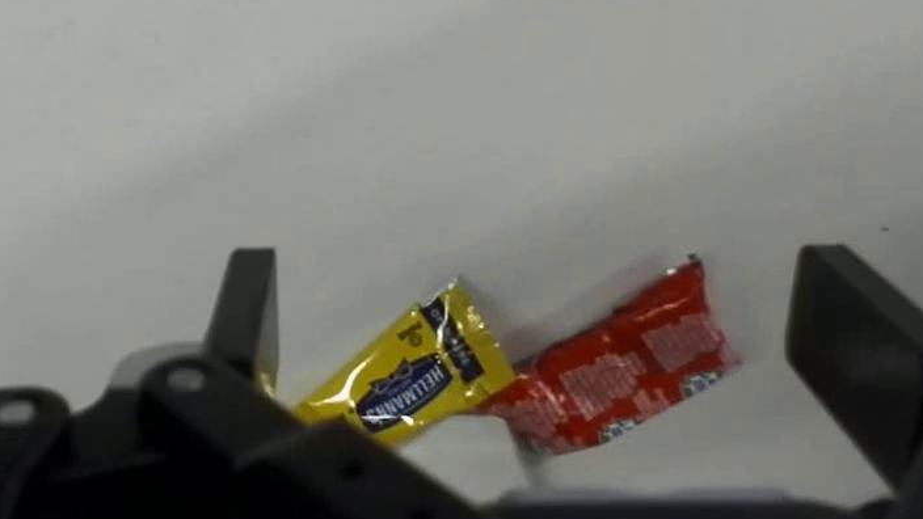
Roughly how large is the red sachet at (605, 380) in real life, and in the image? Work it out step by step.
Physical span ~ 5.7 cm
Edge pixels: (518, 435), (711, 314)
Span in the image = sqrt((711 - 518)**2 + (435 - 314)**2) = 228 px
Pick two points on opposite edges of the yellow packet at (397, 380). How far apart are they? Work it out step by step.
Physical span ~ 2.5 cm
Edge pixels: (373, 341), (427, 427)
Span in the image = sqrt((427 - 373)**2 + (427 - 341)**2) = 102 px
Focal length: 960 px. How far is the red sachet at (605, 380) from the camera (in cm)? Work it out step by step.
Depth = focal length * physical span / span in the image = 960 * 5.7 / 228 = 24.0 cm
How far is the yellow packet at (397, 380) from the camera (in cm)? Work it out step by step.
Depth = focal length * physical span / span in the image = 960 * 2.5 / 102 = 23.5 cm
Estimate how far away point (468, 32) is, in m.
0.222
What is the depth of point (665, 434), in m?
0.257
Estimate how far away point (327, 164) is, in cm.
23.3
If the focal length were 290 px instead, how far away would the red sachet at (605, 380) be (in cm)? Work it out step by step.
Depth = focal length * physical span / span in the image = 290 * 5.7 / 228 = 7.2 cm
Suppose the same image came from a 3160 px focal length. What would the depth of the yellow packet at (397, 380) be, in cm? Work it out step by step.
Depth = focal length * physical span / span in the image = 3160 * 2.5 / 102 = 77.5 cm
